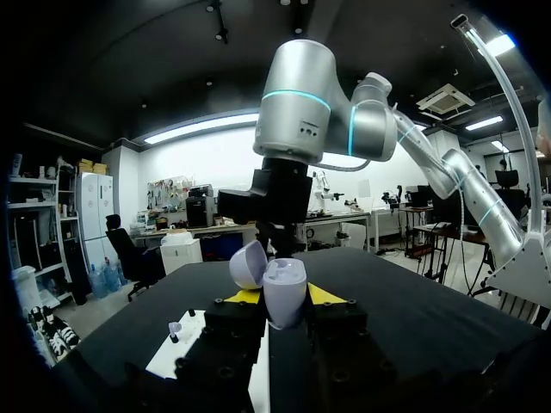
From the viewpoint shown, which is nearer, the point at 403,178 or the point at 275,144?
the point at 275,144

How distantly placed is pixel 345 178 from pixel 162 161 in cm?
363.8

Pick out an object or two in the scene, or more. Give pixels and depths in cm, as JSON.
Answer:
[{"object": "open lavender case", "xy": [284, 286], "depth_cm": 9.6}]

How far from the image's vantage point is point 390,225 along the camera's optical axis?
323.8cm

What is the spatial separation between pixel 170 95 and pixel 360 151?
3577 mm

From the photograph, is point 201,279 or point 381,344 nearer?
point 381,344

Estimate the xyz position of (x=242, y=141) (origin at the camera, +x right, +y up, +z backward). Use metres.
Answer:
(-0.837, 1.377, -3.050)

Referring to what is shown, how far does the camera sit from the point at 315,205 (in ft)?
9.782

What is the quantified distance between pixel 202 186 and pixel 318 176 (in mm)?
1858

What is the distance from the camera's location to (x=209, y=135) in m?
3.004

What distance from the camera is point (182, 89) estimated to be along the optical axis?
84.31 inches

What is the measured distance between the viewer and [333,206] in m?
2.807

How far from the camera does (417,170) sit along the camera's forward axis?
10.790 ft

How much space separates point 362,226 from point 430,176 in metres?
2.259

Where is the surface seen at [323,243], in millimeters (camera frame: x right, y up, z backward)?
(597, -447, -3038)

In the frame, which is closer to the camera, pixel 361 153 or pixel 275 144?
pixel 275 144

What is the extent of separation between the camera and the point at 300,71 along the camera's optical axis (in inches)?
6.75

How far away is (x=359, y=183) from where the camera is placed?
2843 mm
